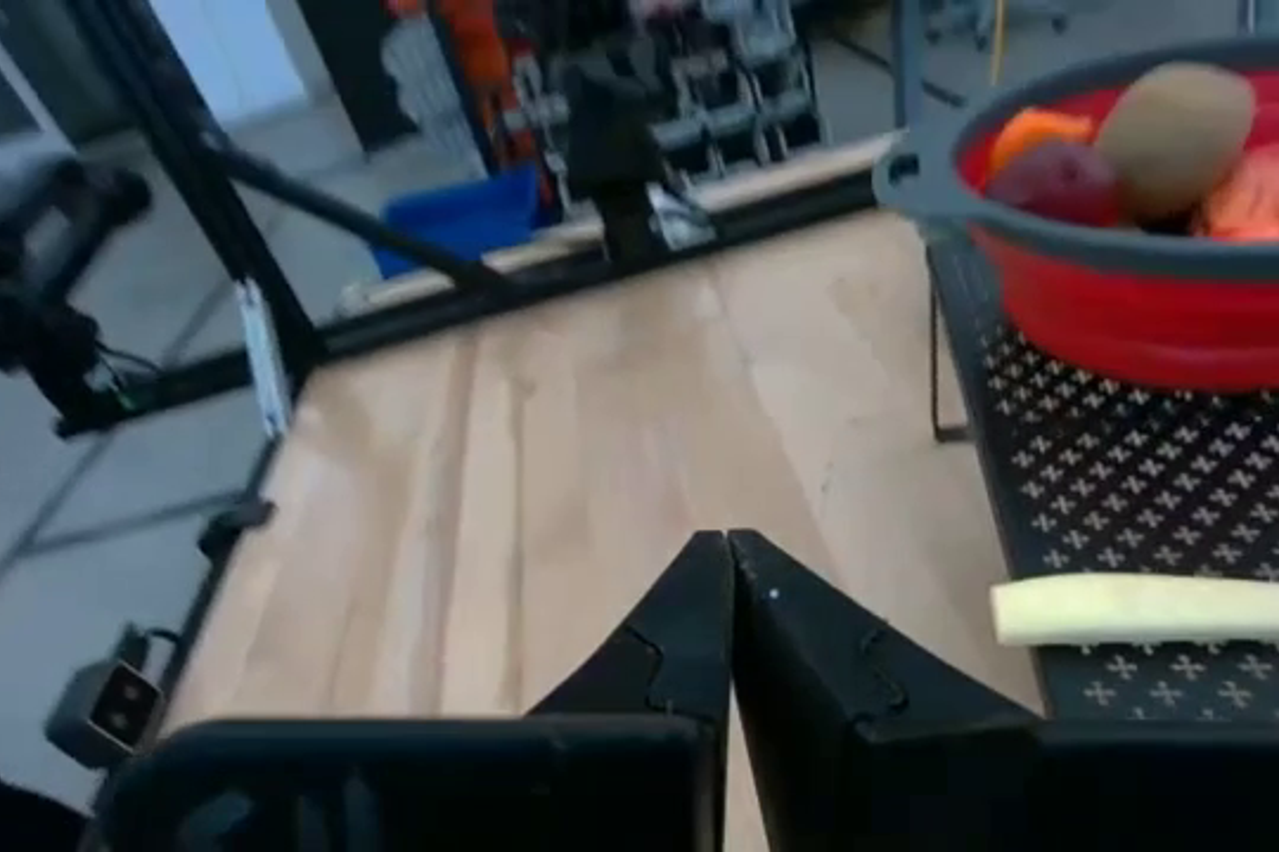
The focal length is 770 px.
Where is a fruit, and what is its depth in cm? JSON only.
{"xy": [1057, 181], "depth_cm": 26.4}
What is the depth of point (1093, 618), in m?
0.215
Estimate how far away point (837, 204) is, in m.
0.776
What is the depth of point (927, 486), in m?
0.471
